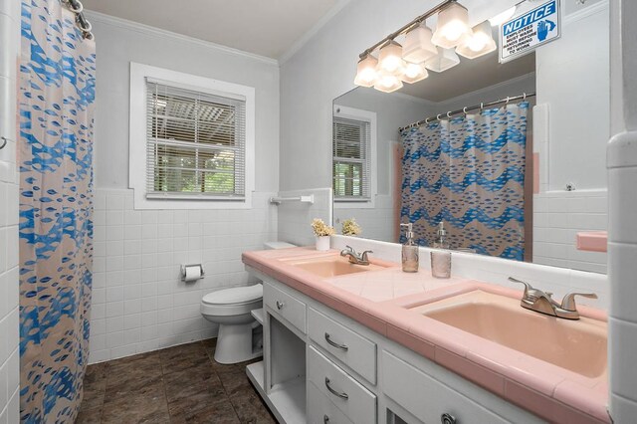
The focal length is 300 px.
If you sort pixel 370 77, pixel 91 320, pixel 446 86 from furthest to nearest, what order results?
pixel 91 320
pixel 370 77
pixel 446 86

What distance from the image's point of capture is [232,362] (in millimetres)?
2225

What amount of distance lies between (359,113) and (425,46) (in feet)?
1.92

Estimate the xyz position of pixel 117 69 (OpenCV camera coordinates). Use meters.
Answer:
(-1.55, -1.11, 2.31)

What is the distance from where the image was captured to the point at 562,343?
826mm

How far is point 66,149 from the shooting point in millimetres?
1504

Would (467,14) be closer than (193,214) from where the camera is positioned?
Yes

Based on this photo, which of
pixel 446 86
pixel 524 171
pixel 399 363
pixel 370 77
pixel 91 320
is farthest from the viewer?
pixel 91 320

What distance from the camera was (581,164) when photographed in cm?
96

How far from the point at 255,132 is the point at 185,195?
2.88ft

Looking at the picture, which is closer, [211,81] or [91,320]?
[91,320]

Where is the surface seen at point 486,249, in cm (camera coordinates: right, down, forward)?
(70, 16, 125)

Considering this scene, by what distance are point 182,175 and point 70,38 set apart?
1189mm

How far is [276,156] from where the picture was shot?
2.99 metres

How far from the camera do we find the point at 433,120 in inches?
58.8

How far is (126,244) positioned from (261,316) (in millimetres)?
1234

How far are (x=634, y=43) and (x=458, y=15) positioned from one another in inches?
42.7

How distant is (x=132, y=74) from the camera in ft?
7.70

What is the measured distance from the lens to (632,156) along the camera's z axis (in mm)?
409

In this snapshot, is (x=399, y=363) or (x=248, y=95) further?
(x=248, y=95)

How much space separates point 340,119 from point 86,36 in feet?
5.30

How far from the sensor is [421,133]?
1.56m

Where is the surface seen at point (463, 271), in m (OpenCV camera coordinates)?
(0.63, 0.26, 1.29)
